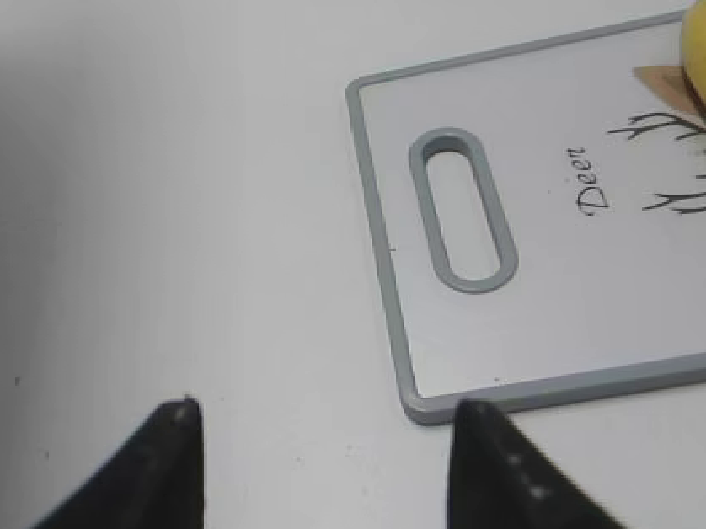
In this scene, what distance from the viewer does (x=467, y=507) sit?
108mm

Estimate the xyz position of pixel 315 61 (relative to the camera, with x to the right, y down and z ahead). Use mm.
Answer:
(-23, -128, 519)

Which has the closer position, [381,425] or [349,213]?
[381,425]

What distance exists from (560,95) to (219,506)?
0.282 m

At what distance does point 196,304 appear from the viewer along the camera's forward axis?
419 millimetres

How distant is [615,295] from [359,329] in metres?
0.116

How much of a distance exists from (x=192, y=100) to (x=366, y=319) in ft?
0.679

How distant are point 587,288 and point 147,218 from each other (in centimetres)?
23.7

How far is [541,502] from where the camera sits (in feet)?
0.295

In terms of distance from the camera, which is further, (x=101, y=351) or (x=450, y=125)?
(x=450, y=125)

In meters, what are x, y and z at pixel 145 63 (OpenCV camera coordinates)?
(-0.140, -0.136, 0.549)

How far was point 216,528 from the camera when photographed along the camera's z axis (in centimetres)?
34.8

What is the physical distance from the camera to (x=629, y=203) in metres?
0.412

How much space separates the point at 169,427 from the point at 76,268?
365 mm

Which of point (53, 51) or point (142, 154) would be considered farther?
point (53, 51)

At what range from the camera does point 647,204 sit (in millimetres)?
409

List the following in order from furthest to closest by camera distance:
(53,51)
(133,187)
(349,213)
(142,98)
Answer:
(53,51)
(142,98)
(133,187)
(349,213)

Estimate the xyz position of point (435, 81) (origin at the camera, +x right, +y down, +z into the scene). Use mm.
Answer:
(48, -107, 487)

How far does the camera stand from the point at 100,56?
22.10 inches

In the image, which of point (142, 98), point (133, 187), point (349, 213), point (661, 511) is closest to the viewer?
point (661, 511)

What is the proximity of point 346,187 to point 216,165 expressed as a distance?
3.22 inches

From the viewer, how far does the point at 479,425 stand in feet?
0.356

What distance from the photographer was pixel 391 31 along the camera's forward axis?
0.525 metres
